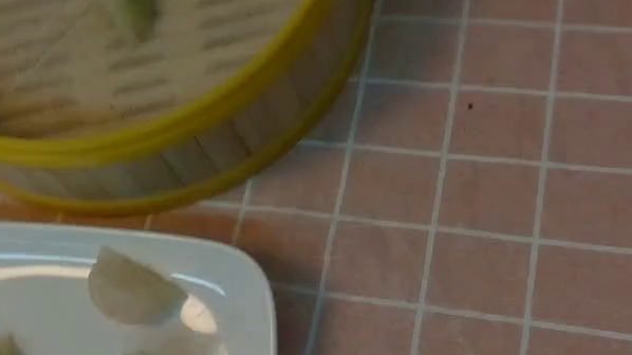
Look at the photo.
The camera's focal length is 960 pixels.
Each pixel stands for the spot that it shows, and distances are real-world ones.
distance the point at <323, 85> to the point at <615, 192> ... 152 mm
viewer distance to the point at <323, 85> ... 487 mm
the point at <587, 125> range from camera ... 480 mm
